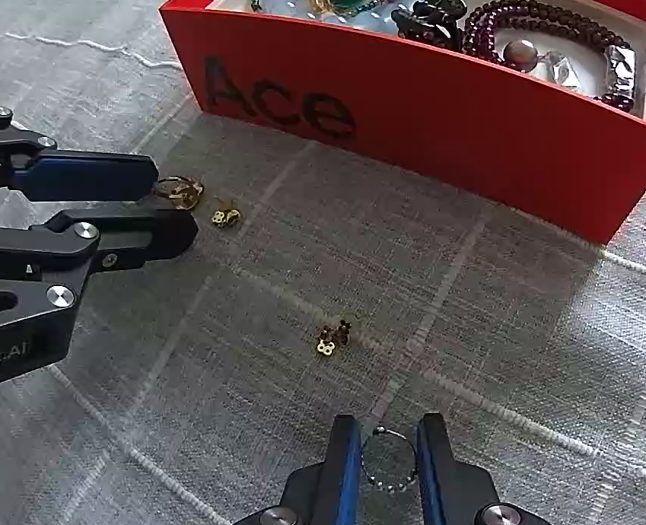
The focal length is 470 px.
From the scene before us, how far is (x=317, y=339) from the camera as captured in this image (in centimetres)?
14.1

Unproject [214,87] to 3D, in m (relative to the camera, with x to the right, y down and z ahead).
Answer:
(-0.045, -0.071, 0.179)

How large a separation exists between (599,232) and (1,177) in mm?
204

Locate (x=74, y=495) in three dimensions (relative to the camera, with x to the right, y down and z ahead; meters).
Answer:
(-0.087, 0.074, 0.128)

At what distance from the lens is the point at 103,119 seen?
0.691 ft

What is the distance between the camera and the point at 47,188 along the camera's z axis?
0.144 metres

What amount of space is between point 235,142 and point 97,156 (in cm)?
5.7

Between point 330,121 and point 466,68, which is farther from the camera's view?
point 330,121

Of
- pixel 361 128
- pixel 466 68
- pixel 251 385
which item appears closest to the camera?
pixel 466 68

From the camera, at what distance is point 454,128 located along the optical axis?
0.451ft

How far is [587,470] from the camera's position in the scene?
110 mm

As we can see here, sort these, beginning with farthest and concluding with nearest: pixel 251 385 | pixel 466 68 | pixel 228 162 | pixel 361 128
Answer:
pixel 228 162, pixel 361 128, pixel 251 385, pixel 466 68

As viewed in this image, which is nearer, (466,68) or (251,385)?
(466,68)

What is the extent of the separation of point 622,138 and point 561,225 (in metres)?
0.048

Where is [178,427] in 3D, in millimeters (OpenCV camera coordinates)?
(-47, 50, 136)

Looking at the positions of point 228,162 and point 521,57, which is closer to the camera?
point 521,57

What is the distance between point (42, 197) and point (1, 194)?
0.308 ft

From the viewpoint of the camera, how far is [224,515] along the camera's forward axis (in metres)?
0.121

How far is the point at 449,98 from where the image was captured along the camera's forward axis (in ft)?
0.420

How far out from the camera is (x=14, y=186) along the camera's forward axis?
133 millimetres

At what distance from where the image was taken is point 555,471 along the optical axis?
0.366 ft

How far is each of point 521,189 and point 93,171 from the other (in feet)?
0.487

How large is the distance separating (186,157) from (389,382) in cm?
12.2
